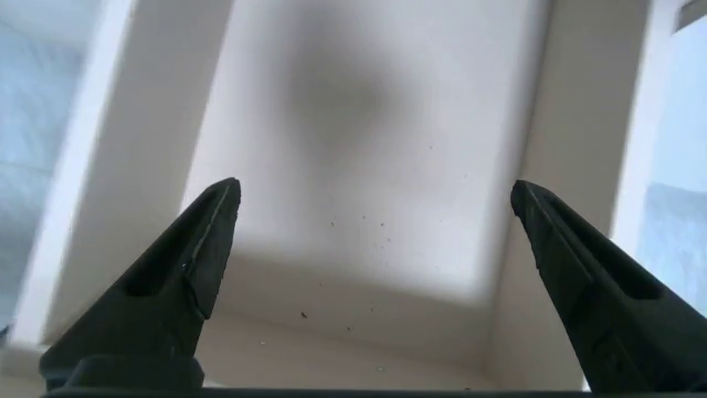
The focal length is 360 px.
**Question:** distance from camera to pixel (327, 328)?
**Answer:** 13.9 in, roughly.

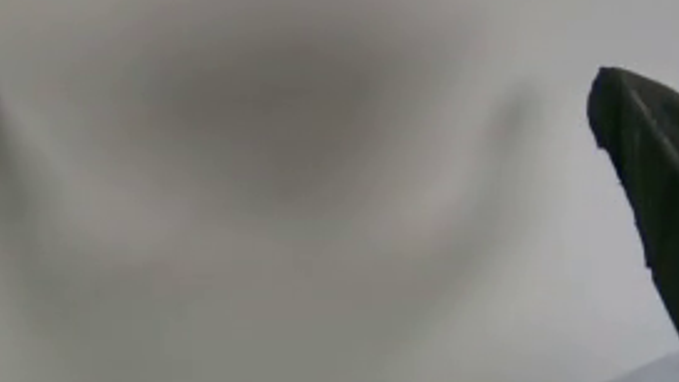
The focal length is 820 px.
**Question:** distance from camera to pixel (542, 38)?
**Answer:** 7.9 in, roughly.

